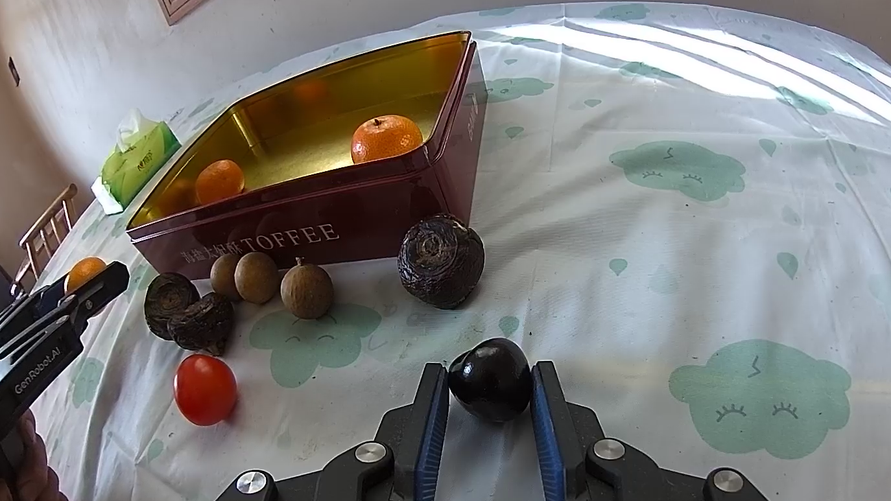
Prompt: If an object sitting exactly at the photo's centre swapped places with the red tomato at (205, 390), which way would that object move, right or left?
(A) right
(B) left
Response: (B)

Prompt: If the aim is to nudge the red tomato at (205, 390) so it ends up further from the dark plum, should the gripper contact the red tomato at (205, 390) on its right or left side from the camera's perspective?
(A) left
(B) right
Response: (B)

